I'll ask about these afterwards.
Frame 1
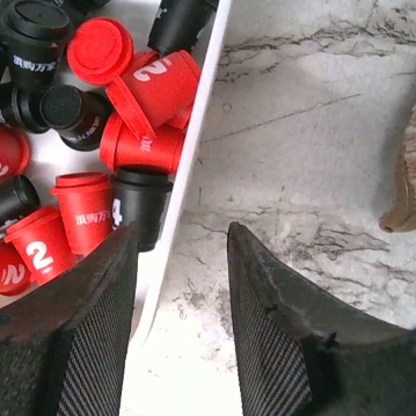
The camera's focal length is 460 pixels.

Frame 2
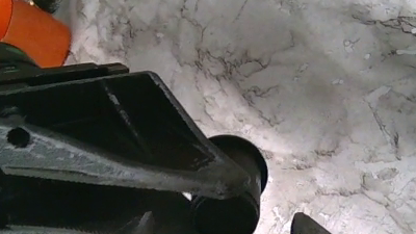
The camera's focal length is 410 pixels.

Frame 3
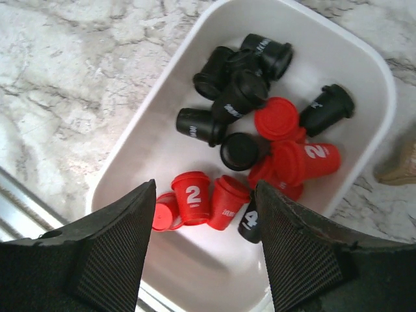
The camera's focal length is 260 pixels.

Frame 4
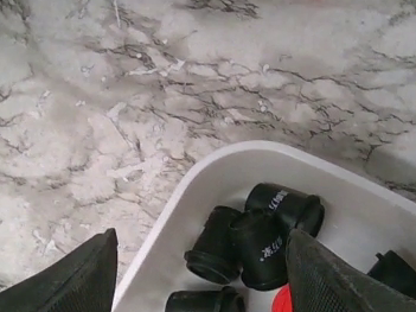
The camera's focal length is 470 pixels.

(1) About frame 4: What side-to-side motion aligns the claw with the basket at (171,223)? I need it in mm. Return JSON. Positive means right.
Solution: {"right_mm": -16}
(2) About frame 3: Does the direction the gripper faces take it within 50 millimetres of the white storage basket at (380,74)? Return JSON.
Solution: {"answer": false}
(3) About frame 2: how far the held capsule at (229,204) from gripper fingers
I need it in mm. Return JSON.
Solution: {"answer_mm": 11}
